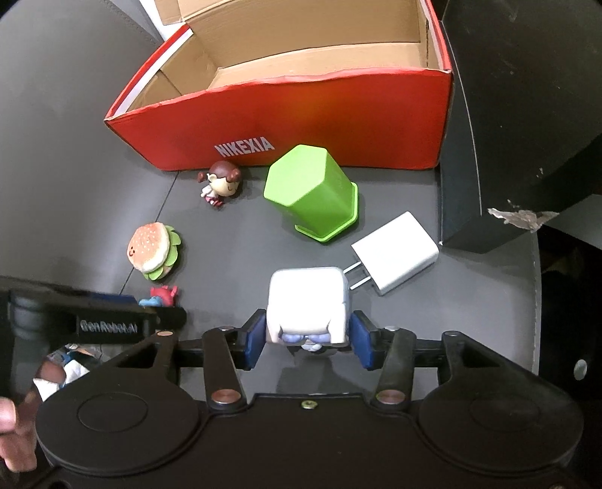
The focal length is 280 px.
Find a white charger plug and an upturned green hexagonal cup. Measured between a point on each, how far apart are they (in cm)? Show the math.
White charger plug: at (395, 258), depth ≈ 16.1 cm
Upturned green hexagonal cup: at (316, 192), depth ≈ 16.1 cm
Gap in the image plane ≈ 6.1 cm
Depth gap = 16.1 - 16.1 = 0.0 cm
Distance = √(gap in the image plane² + depth gap²) = √(6.1² + 0.0²) = 6.1 cm
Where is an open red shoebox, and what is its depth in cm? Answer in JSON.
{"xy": [301, 124], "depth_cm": 17.3}
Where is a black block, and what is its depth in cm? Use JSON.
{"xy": [527, 113], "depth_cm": 11.4}
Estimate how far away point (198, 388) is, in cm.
17.5
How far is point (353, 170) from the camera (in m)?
0.214
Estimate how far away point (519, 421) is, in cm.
3.8
